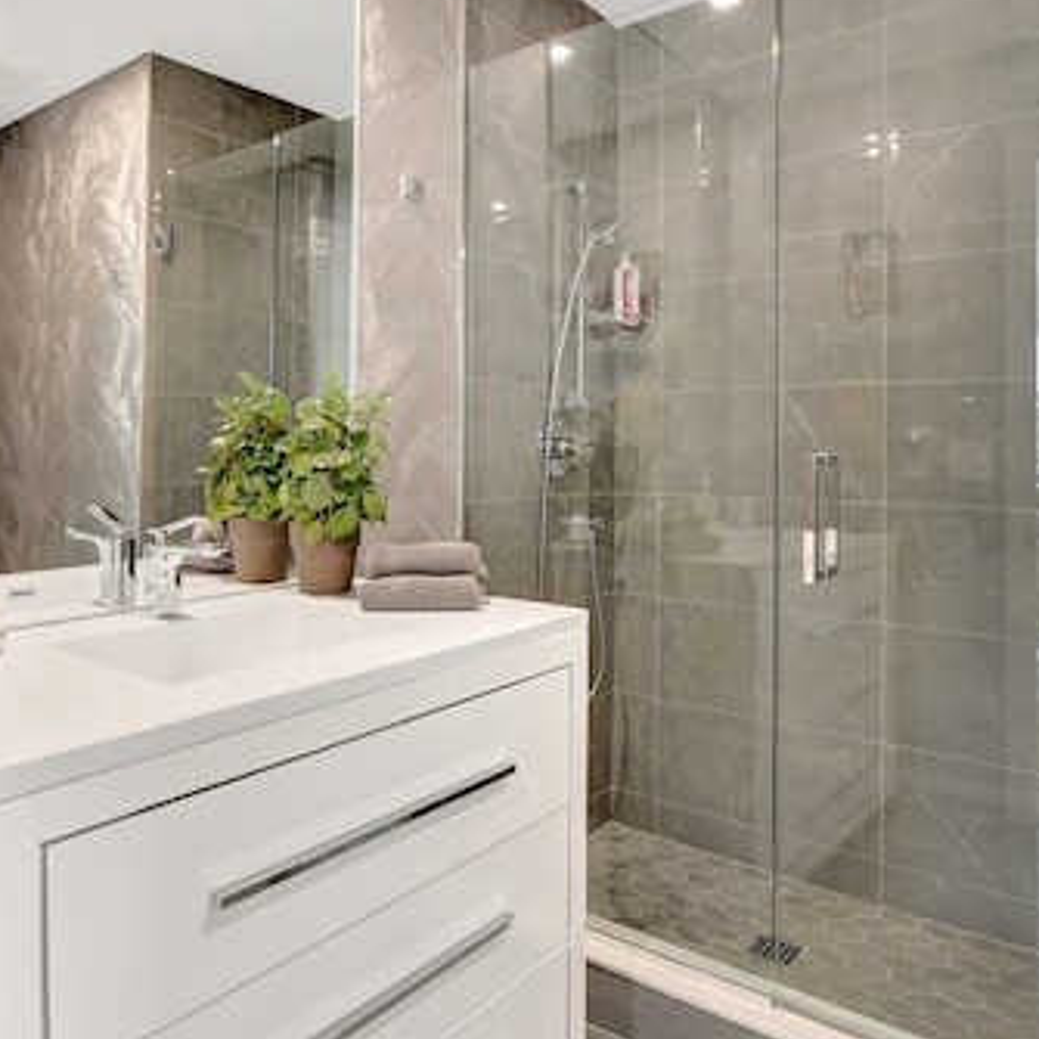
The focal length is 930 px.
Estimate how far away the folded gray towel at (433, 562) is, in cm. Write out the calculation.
Opposite edges: (365, 558), (485, 560)
Real span ~ 20.4 cm
Apparent span = sqrt((485 - 365)**2 + (560 - 558)**2) = 120 px
Depth = focal length * real span / apparent span = 930 * 20.4 / 120 = 158.1 cm
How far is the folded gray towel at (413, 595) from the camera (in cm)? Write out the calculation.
Opposite edges: (356, 594), (486, 593)
Real span ~ 21.3 cm
Apparent span = sqrt((486 - 356)**2 + (594 - 593)**2) = 130 px
Depth = focal length * real span / apparent span = 930 * 21.3 / 130 = 152.4 cm
